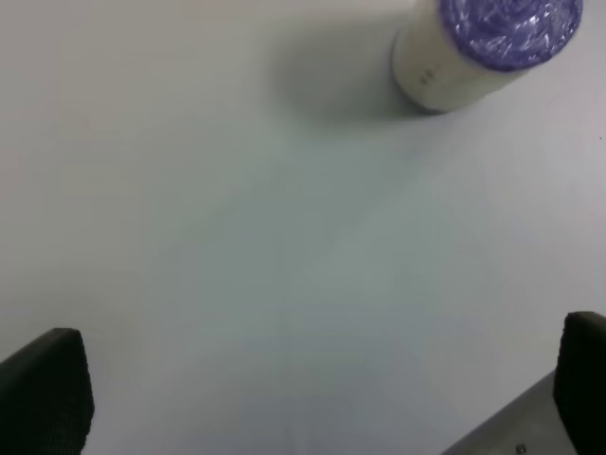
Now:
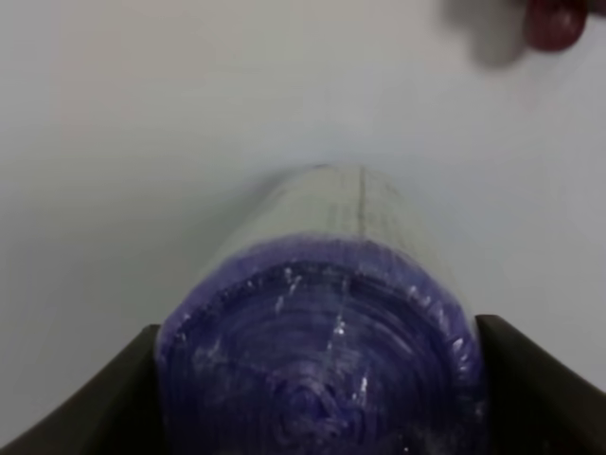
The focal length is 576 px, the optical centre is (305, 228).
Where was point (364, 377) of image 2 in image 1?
moved
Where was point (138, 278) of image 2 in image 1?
[303, 48]
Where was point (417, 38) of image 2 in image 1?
out of view
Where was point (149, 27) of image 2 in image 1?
out of view
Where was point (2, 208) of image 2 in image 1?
out of view
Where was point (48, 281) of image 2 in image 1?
[239, 32]
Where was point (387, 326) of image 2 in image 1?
moved
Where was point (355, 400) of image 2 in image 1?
moved
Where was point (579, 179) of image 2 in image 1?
[588, 64]
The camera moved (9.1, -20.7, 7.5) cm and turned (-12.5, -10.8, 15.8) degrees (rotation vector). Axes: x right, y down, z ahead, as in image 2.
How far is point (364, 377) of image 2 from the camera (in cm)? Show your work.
Same point in image 1: it moved, so can't triangulate
Depth ≈ 9.3 cm
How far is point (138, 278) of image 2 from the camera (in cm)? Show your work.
Same point in image 1: (303, 48)
Lens distortion: small
Corrected for the turn = (303, 48) rotated by (12.5, 10.8, -15.8) degrees = (344, -111)
Shift in y = -111 - 278 = -389 px
Pixels from centre = -111 - 228 = -339 px
Depth = (focal length × move down - pixels from centre × move ahead) / shift = (576 × (-20.7) - (-339) × 7.5) / (-389) = (-11923.2 - (-2542.5)) / (-389) = -9380.7 / (-389) = 24.1 cm
